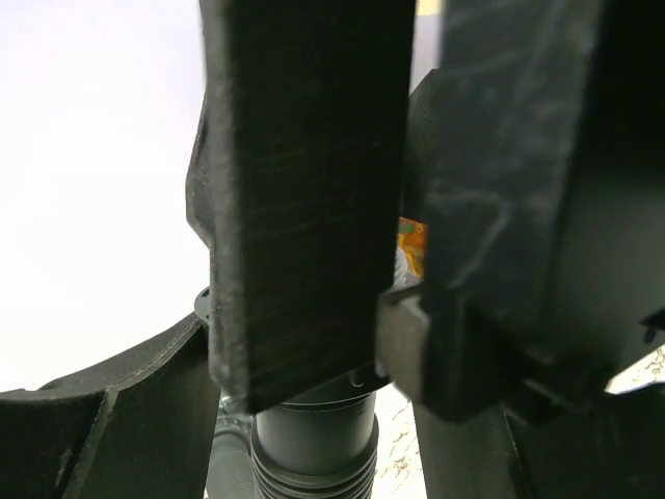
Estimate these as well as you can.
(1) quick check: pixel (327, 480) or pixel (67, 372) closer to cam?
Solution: pixel (327, 480)
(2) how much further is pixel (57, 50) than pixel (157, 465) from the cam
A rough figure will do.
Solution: roughly 40 centimeters
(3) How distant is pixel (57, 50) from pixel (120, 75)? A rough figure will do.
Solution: roughly 7 centimeters
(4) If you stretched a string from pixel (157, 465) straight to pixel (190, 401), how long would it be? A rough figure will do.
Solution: roughly 2 centimeters
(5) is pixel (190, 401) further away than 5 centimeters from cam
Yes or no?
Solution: yes
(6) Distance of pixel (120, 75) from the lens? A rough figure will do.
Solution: roughly 53 centimeters
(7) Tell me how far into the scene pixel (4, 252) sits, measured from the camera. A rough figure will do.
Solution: roughly 53 centimeters
